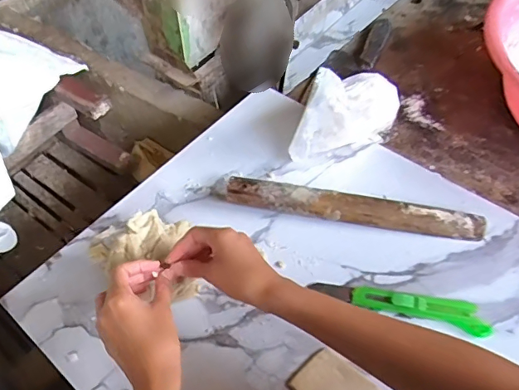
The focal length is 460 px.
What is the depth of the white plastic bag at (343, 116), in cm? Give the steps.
Edge pixels: (301, 116), (396, 116)
True size ≈ 12.5 cm
Size in pixels = 396 - 301 = 95 px
Distance from the camera = focal length * true size / size in pixels = 460 * 12.5 / 95 = 60.5 cm
